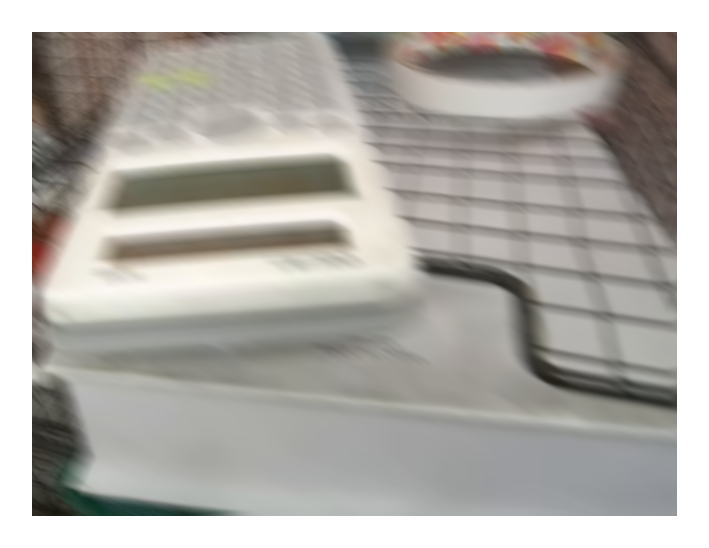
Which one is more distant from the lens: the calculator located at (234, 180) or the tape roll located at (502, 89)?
tape roll

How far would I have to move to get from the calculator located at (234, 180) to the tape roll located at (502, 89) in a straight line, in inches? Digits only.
4.2

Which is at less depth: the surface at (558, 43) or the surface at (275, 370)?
surface at (275, 370)

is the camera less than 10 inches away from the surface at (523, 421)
Yes.

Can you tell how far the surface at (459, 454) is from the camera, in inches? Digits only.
5.7

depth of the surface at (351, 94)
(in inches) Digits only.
7.4

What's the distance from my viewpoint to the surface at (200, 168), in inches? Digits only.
6.1

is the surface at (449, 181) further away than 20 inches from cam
No.

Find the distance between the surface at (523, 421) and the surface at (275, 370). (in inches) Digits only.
2.3

